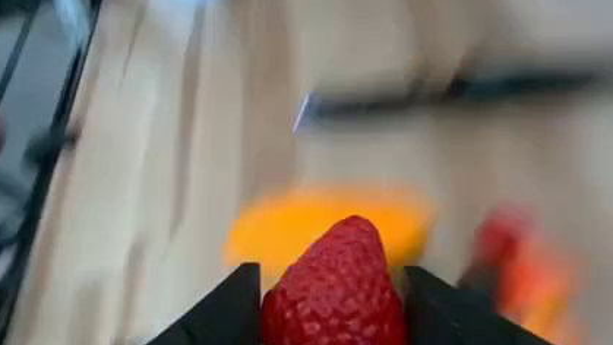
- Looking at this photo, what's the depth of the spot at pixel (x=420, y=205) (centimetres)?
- It's 29 centimeters away.
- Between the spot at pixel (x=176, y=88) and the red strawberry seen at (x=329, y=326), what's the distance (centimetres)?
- 37 centimeters or so.
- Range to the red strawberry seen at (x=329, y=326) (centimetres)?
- Close to 9 centimeters.
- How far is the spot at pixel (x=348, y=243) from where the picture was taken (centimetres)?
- Roughly 10 centimeters from the viewpoint.
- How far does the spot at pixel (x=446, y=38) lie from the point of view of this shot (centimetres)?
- Estimated at 35 centimeters.
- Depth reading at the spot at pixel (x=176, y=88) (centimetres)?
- About 43 centimeters from the camera.
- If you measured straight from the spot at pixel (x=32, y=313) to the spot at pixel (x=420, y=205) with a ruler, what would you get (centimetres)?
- About 29 centimeters, straight-line.
